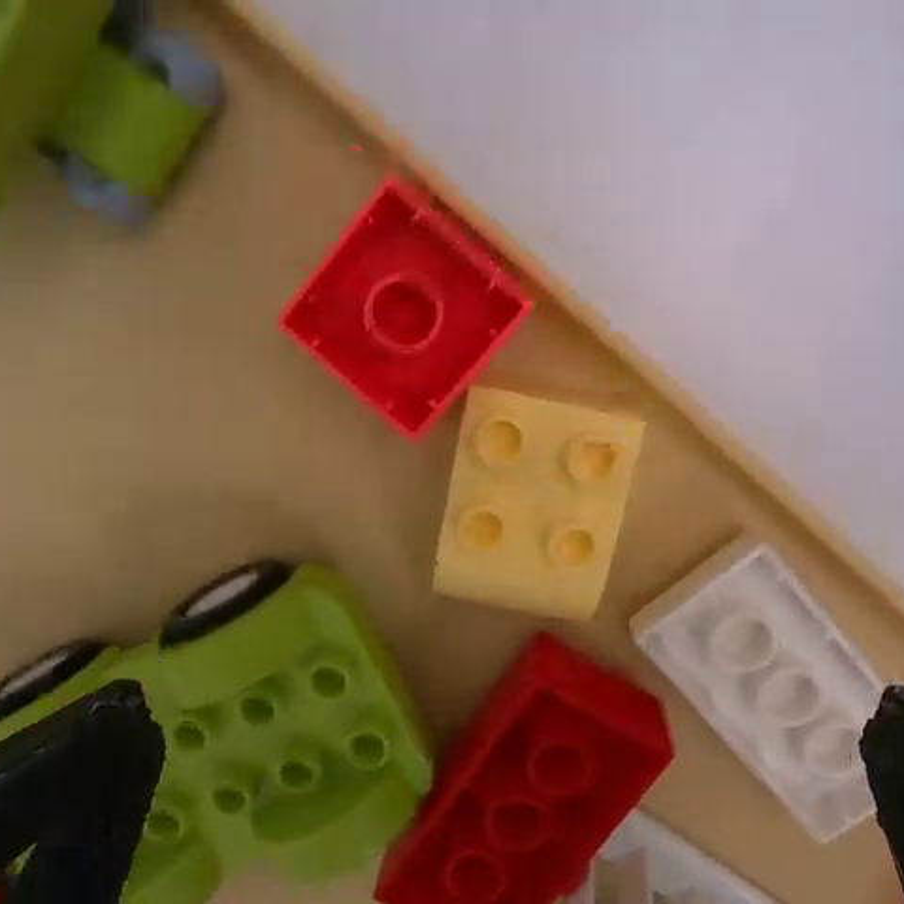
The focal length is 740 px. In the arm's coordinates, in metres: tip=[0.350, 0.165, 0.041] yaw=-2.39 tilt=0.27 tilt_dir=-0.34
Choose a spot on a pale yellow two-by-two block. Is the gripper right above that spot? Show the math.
Pale yellow two-by-two block: at (537, 501)
Where the gripper would land: (538, 593)
Offset right in the image: about 0.000 m
Offset up in the image: about 0.018 m
Image right, in the arm's axes = (cos(yaw), sin(yaw)) = (cos(-2.39), sin(-2.39)) = (-0.731, -0.683)
Image up, in the arm's axes = (-sin(yaw), cos(yaw)) = (0.683, -0.731)
Move = offset right * image right + offset up * image up = 0.000 * (-0.731, -0.683) + 0.018 * (0.683, -0.731) = (0.012, -0.013) m
New position = tip + move = (0.350, 0.165) + (0.012, -0.013) = (0.362, 0.152) m
Distance to move = sqrt(0.012^2 + (-0.013)^2) = 0.018 m
Lined up (within 0.02 m)? 0.018 < 0.02, so yes
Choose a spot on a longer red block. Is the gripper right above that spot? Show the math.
Longer red block: at (537, 778)
Where the gripper would land: (538, 593)
Offset right in the image: about 0.000 m
Offset up in the image: about -0.040 m
Image right, in the arm's axes = (cos(yaw), sin(yaw)) = (cos(-2.39), sin(-2.39)) = (-0.731, -0.683)
Image up, in the arm's axes = (-sin(yaw), cos(yaw)) = (0.683, -0.731)
Move = offset right * image right + offset up * image up = 0.000 * (-0.731, -0.683) + (-0.040) * (0.683, -0.731) = (-0.027, 0.029) m
New position = tip + move = (0.350, 0.165) + (-0.027, 0.029) = (0.323, 0.194) m
Distance to move = sqrt((-0.027)^2 + 0.029^2) = 0.040 m
Lined up (within 0.02 m)? 0.040 >= 0.02, so no
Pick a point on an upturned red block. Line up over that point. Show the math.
Upturned red block: at (407, 309)
Where the gripper would land: (538, 593)
Offset right in the image: about -0.022 m
Offset up in the image: about 0.052 m
Image right, in the arm's axes = (cos(yaw), sin(yaw)) = (cos(-2.39), sin(-2.39)) = (-0.731, -0.683)
Image up, in the arm's axes = (-sin(yaw), cos(yaw)) = (0.683, -0.731)
Move = offset right * image right + offset up * image up = -0.022 * (-0.731, -0.683) + 0.052 * (0.683, -0.731) = (0.052, -0.023) m
New position = tip + move = (0.350, 0.165) + (0.052, -0.023) = (0.402, 0.142) m
Distance to move = sqrt(0.052^2 + (-0.023)^2) = 0.057 m
Already lined up (within 0.02 m)? 0.057 >= 0.02, so no
